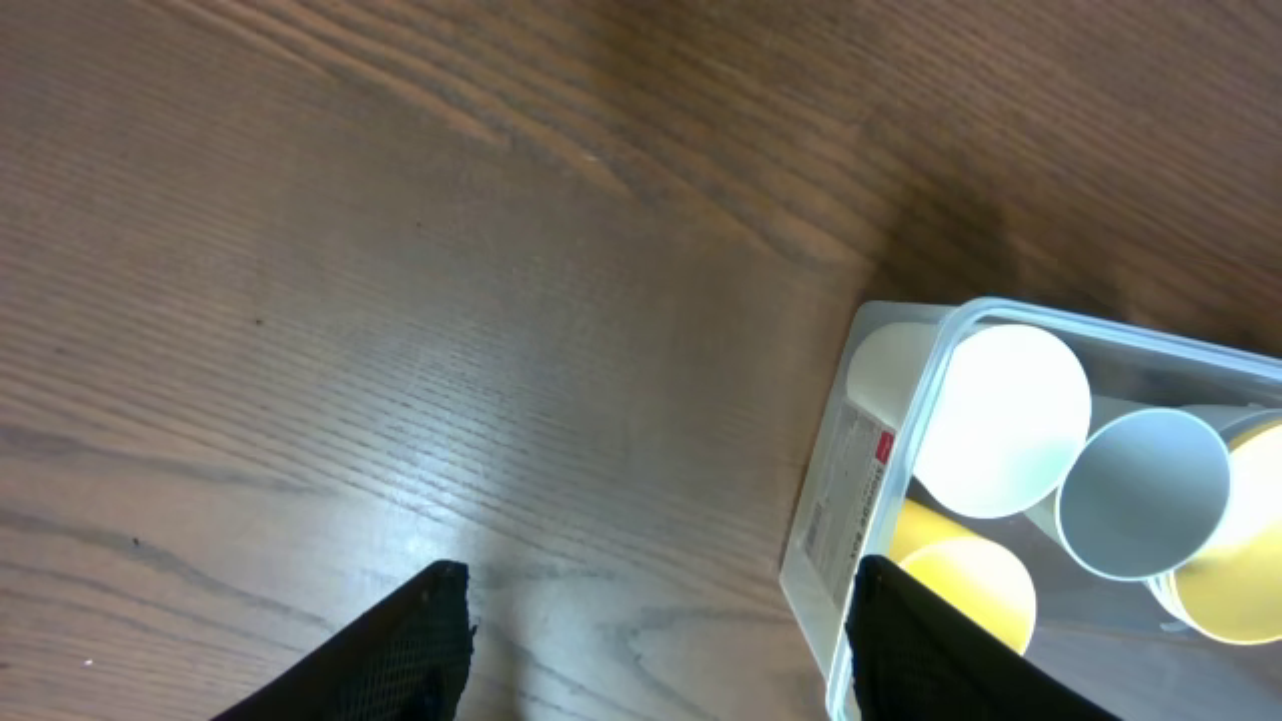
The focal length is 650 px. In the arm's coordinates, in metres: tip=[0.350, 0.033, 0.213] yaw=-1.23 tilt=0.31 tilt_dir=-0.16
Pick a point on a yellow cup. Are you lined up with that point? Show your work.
Yellow cup: at (964, 567)
Where the gripper would land: (572, 348)
Gap right in the image ≈ 0.159 m
Gap up in the image ≈ -0.082 m
Image right, in the arm's axes = (cos(yaw), sin(yaw)) = (cos(-1.23), sin(-1.23)) = (0.334, -0.942)
Image up, in the arm's axes = (-sin(yaw), cos(yaw)) = (0.942, 0.334)
Move = gap right · image right + gap up · image up = 0.159 · (0.334, -0.942) + (-0.082) · (0.942, 0.334) = (-0.024, -0.177) m
Target = tip + move = (0.350, 0.033) + (-0.024, -0.177) = (0.326, -0.144) m
Distance to move = √((-0.024)² + (-0.177)²) = 0.179 m
Lined up (within 0.02 m)? 0.179 ≥ 0.02, so no
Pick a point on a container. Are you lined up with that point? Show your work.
Container: at (1114, 647)
Where the gripper would land: (572, 348)
Gap right in the image ≈ 0.331 m
Gap up in the image ≈ -0.192 m
Image right, in the arm's axes = (cos(yaw), sin(yaw)) = (cos(-1.23), sin(-1.23)) = (0.334, -0.942)
Image up, in the arm's axes = (-sin(yaw), cos(yaw)) = (0.942, 0.334)
Move = gap right · image right + gap up · image up = 0.331 · (0.334, -0.942) + (-0.192) · (0.942, 0.334) = (-0.070, -0.376) m
Target = tip + move = (0.350, 0.033) + (-0.070, -0.376) = (0.280, -0.343) m
Distance to move = √((-0.070)² + (-0.376)²) = 0.382 m
Lined up (within 0.02 m)? 0.382 ≥ 0.02, so no
